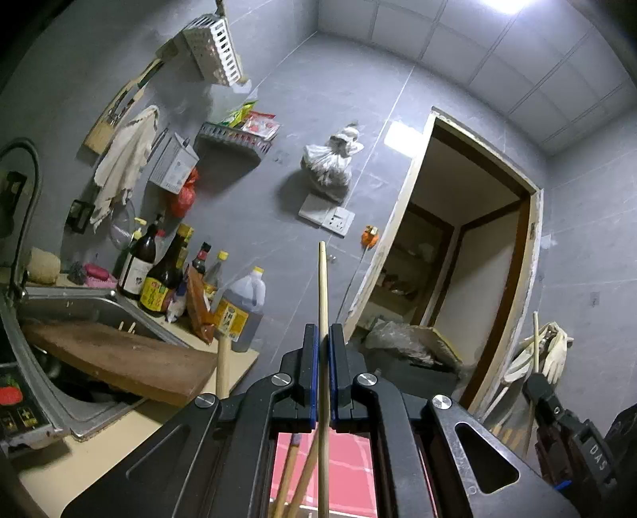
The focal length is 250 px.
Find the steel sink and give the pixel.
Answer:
(60, 359)

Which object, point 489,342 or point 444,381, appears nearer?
point 489,342

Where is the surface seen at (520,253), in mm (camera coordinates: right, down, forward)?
(999, -78, 909)

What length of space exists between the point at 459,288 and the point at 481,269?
27.4cm

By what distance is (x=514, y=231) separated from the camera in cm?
119.9

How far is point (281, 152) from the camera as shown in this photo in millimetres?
821

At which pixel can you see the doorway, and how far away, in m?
[470, 255], 1.704 m

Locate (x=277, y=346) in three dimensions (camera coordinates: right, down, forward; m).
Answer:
(-0.139, 0.253, 0.764)

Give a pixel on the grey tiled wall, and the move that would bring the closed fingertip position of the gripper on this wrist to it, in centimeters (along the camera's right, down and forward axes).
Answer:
[279,223], offset (-13.5, -18.5, 66.6)

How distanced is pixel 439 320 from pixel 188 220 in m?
1.868

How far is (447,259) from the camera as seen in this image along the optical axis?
6.640 feet

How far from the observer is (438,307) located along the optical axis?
189.4 cm

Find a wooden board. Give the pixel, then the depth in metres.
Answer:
(120,359), 0.263 metres

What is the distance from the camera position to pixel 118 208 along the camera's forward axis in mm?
503

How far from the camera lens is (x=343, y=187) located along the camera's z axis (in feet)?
2.504

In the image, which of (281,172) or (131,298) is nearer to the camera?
(131,298)

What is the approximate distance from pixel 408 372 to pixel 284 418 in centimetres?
127.1

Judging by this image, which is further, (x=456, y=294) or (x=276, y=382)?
(x=456, y=294)

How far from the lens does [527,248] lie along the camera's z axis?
87.4 centimetres

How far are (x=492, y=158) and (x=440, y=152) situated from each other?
57.5 centimetres

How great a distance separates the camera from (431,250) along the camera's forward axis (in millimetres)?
2137
